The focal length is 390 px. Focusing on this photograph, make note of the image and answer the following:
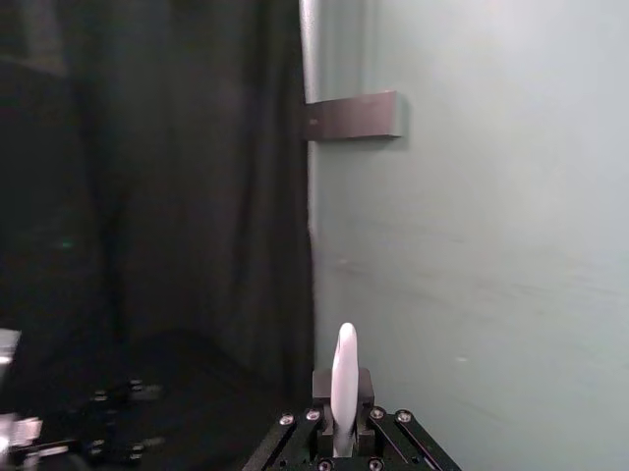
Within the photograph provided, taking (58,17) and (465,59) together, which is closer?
(465,59)

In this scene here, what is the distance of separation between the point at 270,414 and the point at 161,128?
0.642 metres

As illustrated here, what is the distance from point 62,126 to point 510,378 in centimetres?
98.7

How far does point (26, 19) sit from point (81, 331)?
62.8cm

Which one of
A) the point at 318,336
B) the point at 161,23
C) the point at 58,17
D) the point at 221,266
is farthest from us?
the point at 318,336

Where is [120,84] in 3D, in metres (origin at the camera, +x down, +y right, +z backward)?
(-0.318, -0.406, -0.806)

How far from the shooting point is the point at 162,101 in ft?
2.795

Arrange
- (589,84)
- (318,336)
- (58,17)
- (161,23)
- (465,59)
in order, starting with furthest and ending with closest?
1. (318,336)
2. (161,23)
3. (58,17)
4. (465,59)
5. (589,84)

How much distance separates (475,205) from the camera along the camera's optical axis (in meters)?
0.713

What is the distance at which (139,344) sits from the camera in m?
0.903

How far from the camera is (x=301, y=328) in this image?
1037mm

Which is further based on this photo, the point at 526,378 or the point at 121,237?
the point at 121,237

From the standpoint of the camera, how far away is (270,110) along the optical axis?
0.944 metres

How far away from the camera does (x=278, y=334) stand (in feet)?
3.471

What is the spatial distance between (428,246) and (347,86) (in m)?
0.408

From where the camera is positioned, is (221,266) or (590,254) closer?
(590,254)

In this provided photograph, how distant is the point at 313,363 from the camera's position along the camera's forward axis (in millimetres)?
1083

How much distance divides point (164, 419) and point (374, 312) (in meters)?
0.500

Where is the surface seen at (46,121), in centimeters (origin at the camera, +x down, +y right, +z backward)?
(-22.3, -51.7, -74.2)

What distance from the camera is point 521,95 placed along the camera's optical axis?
0.631 meters

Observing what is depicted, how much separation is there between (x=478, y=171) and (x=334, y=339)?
0.568 metres

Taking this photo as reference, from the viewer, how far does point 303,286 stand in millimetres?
1017

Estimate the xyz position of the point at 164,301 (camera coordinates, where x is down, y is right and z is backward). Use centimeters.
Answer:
(16.3, -37.0, -95.6)
